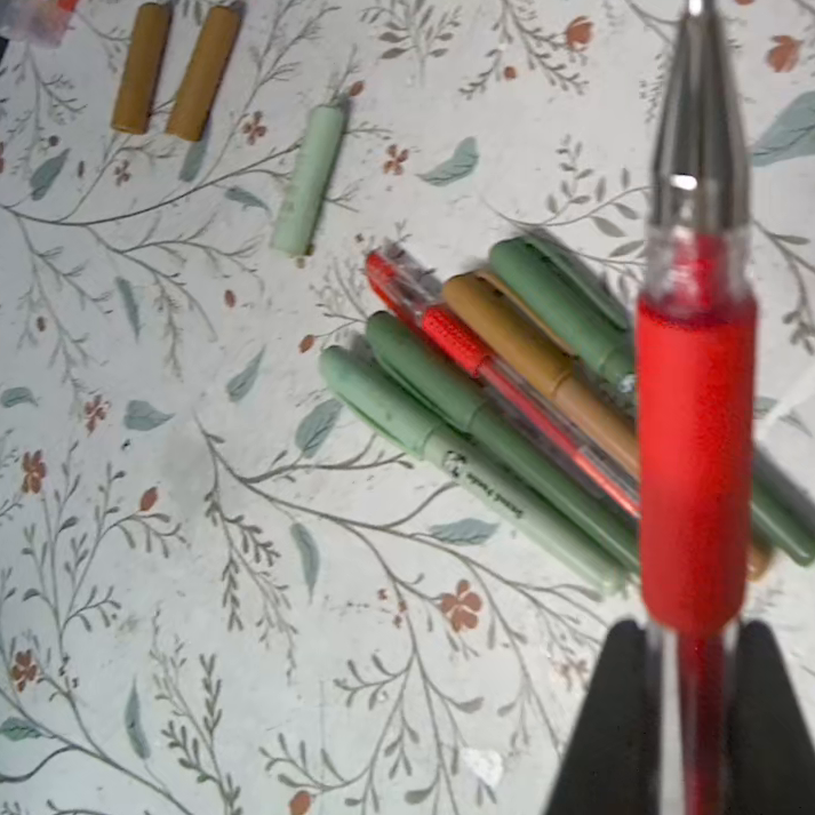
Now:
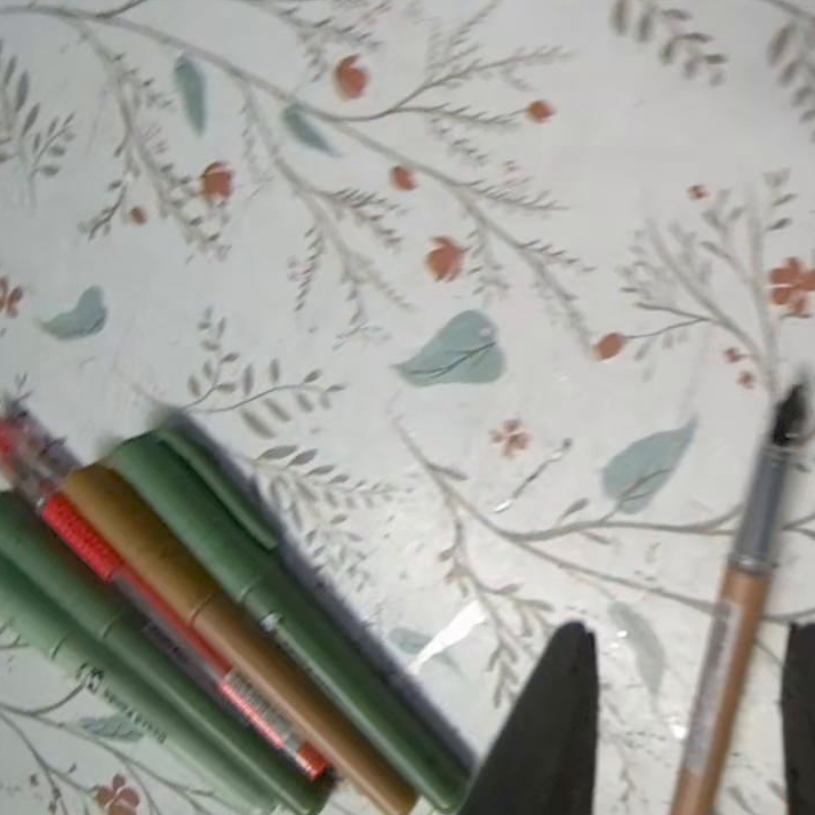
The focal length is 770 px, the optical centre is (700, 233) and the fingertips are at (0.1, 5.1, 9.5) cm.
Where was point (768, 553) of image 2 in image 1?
out of view
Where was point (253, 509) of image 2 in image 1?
[605, 298]
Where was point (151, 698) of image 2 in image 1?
[509, 478]
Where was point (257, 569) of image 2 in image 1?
[613, 341]
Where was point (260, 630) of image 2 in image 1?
[616, 397]
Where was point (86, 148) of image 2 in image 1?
[469, 29]
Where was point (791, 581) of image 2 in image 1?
out of view
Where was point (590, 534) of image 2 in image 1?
out of view
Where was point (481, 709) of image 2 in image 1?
out of view
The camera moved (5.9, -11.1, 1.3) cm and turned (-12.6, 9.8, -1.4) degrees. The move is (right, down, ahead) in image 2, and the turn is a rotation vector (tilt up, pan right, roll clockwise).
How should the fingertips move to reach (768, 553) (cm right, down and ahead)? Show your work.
Match in image 1: out of view, so can't triangulate
Estimated depth ≈ 18.7 cm
Right of the camera ≈ 1.7 cm
Down from the camera ≈ 7.3 cm
From the fingertips = (right, down, depth) - fingertips = (1.7, 7.3, 18.7) - (0.1, 5.1, 9.5) = (1.6, 2.2, 9.2) cm
Between the fingers? no
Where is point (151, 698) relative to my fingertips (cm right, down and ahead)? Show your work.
Match in image 1: (509, 478)
Lens distortion: small
Corrected for the turn = (509, 478) rotated by (12.6, -9.8, 1.4) degrees = (369, 303)
Parallax in y = 303 - 698 = -395 px
Pixels from centre = 303 - 233 = 70 px
Depth = (focal length · move down - pixels from centre · move ahead) / parallax = (770 · (-11.1) - 70 · 1.3) / (-395) = (-8547 - 91) / (-395) = -8638 / (-395) = 21.9 cm
Right of the camera ≈ -15.6 cm
Down from the camera ≈ 12.4 cm
From the fingertips = (right, down, depth) - fingertips = (-15.6, 12.4, 21.9) - (0.1, 5.1, 9.5) = (-15.7, 7.3, 12.4) cm
Between the fingers? no
